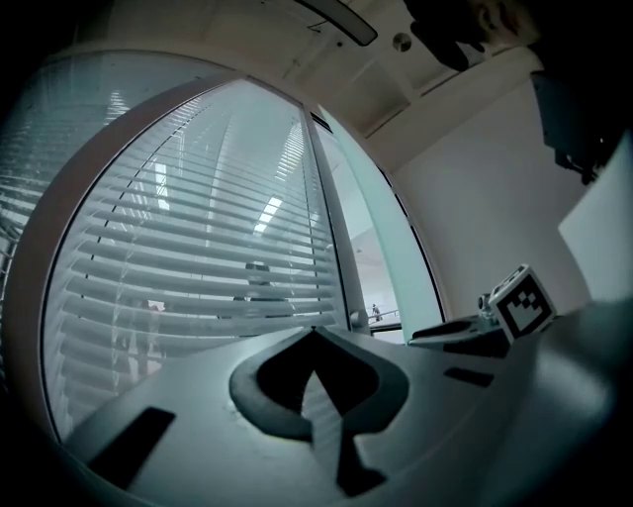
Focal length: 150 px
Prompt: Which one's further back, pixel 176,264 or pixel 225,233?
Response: Pixel 225,233.

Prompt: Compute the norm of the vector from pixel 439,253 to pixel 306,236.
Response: About 127.0 centimeters.

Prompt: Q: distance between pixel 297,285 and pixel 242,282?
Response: About 8.0 centimeters.

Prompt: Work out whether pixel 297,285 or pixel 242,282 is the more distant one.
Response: Pixel 297,285.

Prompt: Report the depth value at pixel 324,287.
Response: About 25.2 centimeters.

